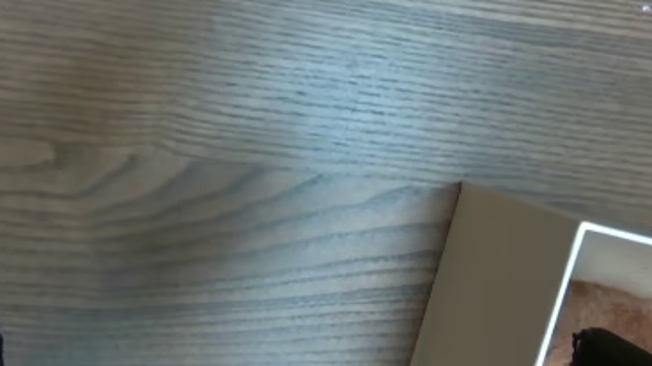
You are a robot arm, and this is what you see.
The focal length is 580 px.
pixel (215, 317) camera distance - 29.9 cm.
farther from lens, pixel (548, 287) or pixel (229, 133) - Pixel (229, 133).
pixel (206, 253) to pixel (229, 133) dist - 6.3 cm.
